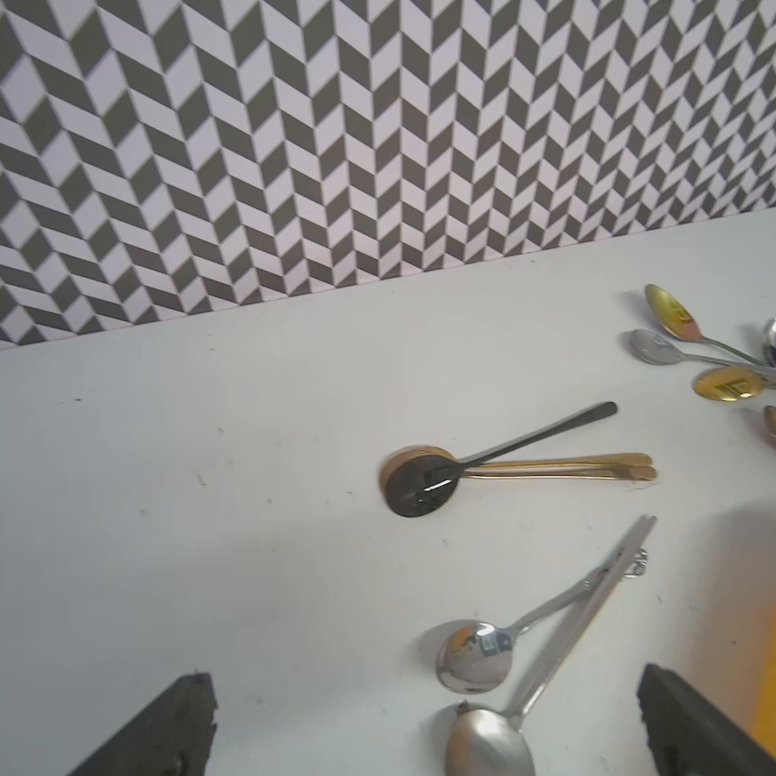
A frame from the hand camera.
(1) The black spoon at pixel <421, 485> — depth (cm)? Digits only.
Solution: 32.3
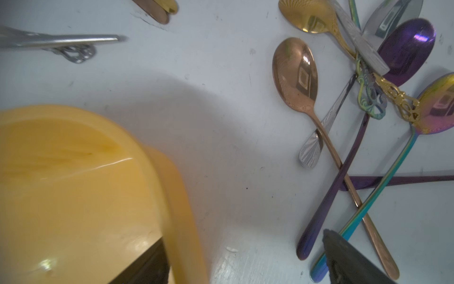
(2) The rose-gold spoon at pixel <294, 73> — depth (cm)? Digits only.
Solution: 14.1
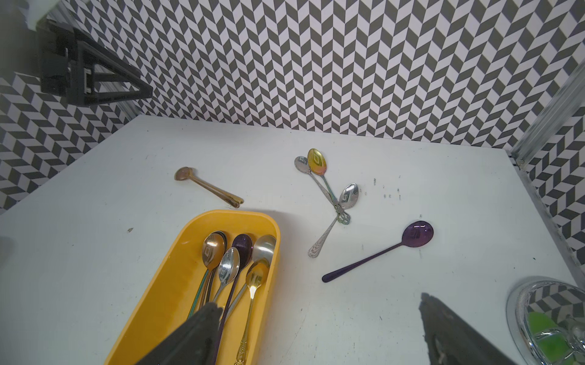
(3) The purple spoon at pixel <377, 253> — depth (cm)? Digits only.
Solution: 35.5
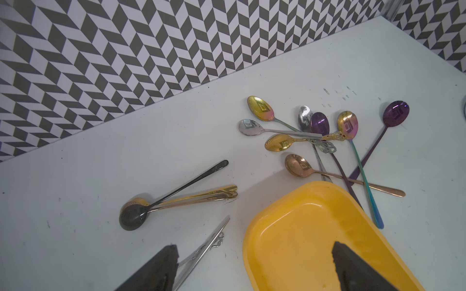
(4) The silver spoon at pixel <209, 243> — depth (cm)? Digits only.
Solution: 26.9
